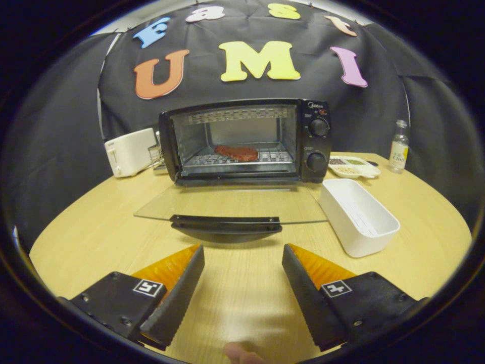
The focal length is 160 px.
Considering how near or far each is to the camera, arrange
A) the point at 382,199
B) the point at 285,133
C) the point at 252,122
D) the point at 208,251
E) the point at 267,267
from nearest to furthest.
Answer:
the point at 267,267
the point at 208,251
the point at 382,199
the point at 285,133
the point at 252,122

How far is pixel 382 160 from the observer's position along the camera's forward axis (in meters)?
0.448

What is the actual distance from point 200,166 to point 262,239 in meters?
0.232

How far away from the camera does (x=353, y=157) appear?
0.446 m

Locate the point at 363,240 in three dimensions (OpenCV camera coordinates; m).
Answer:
(0.131, 0.072, 0.127)

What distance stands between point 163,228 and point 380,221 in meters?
0.329

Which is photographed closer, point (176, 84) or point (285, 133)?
point (285, 133)

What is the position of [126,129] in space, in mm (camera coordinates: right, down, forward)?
(-601, -313, 637)

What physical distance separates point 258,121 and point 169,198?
1.202 feet

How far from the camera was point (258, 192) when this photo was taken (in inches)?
12.85

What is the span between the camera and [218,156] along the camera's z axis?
1.321 ft

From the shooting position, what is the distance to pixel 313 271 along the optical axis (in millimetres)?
89

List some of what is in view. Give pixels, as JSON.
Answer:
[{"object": "stiff glass door", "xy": [231, 205]}]

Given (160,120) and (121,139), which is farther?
(121,139)

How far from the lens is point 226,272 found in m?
0.157

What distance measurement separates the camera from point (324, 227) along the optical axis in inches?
8.26

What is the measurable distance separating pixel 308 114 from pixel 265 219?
22.8cm

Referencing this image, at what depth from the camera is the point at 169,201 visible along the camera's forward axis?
0.310 meters
